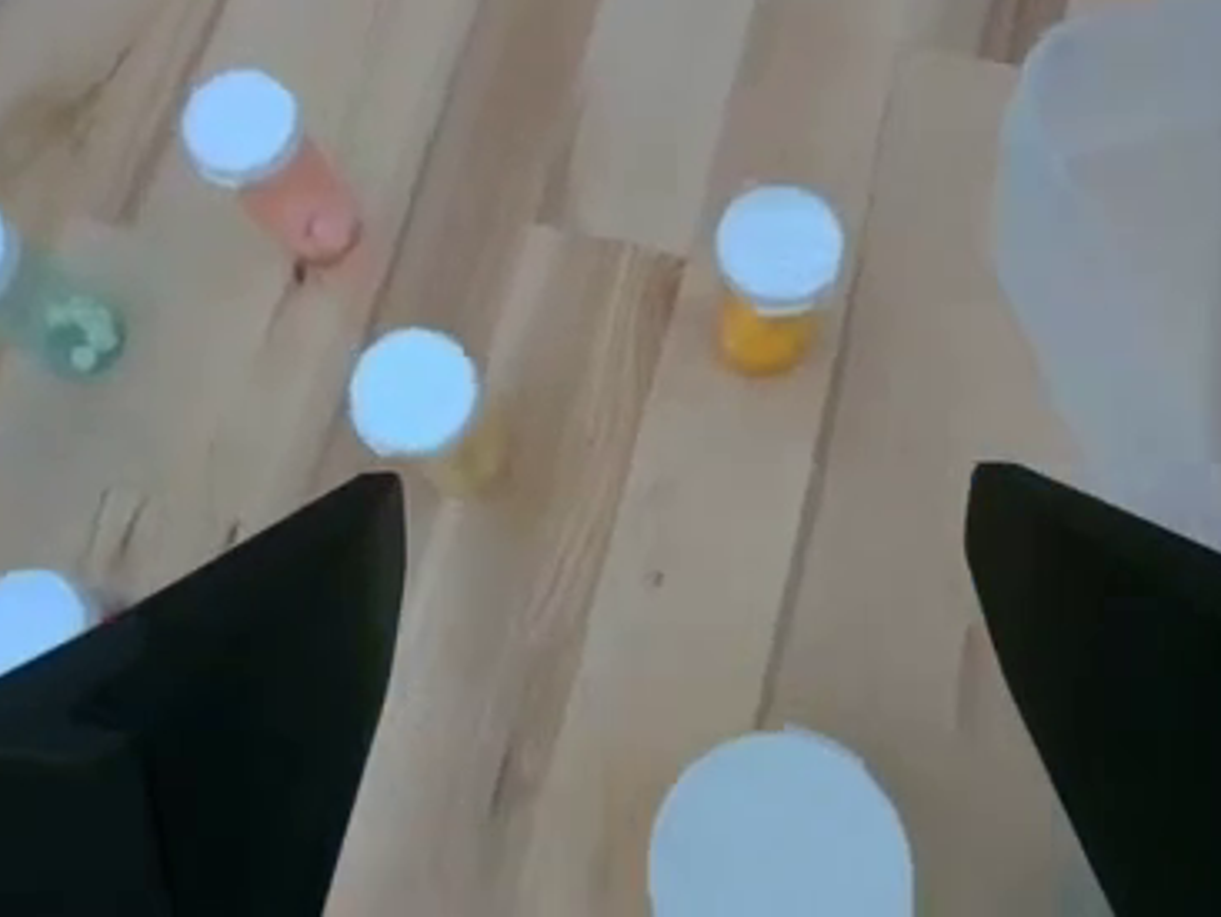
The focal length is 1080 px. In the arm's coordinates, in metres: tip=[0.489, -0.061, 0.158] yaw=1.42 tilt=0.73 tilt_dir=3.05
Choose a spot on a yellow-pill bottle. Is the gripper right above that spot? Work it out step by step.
Yellow-pill bottle: pixel (782, 231)
Where the gripper would land: (659, 659)
Error right in the picture ≈ 0.027 m
Error up in the picture ≈ 0.079 m
Picture right, in the arm's axes = (cos(yaw), sin(yaw)) = (cos(1.42), sin(1.42)) = (0.150, 0.989)
Picture up, in the arm's axes = (-sin(yaw), cos(yaw)) = (-0.989, 0.150)
Move = error right × picture right + error up × picture up = 0.027 × (0.150, 0.989) + 0.079 × (-0.989, 0.150) = (-0.074, 0.039) m
Target = tip + move = (0.489, -0.061) + (-0.074, 0.039) = (0.415, -0.022) m
Distance to move = √((-0.074)² + 0.039²) = 0.084 m
Lined up (within 0.02 m)? 0.084 ≥ 0.02, so no
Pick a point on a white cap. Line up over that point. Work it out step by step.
White cap: pixel (782, 828)
Where the gripper would land: (659, 659)
Error right in the picture ≈ 0.019 m
Error up in the picture ≈ -0.034 m
Picture right, in the arm's axes = (cos(yaw), sin(yaw)) = (cos(1.42), sin(1.42)) = (0.150, 0.989)
Picture up, in the arm's axes = (-sin(yaw), cos(yaw)) = (-0.989, 0.150)
Move = error right × picture right + error up × picture up = 0.019 × (0.150, 0.989) + (-0.034) × (-0.989, 0.150) = (0.036, 0.014) m
Target = tip + move = (0.489, -0.061) + (0.036, 0.014) = (0.525, -0.047) m
Distance to move = √(0.036² + 0.014²) = 0.039 m
Lined up to begin with (within 0.02 m)? 0.039 ≥ 0.02, so no
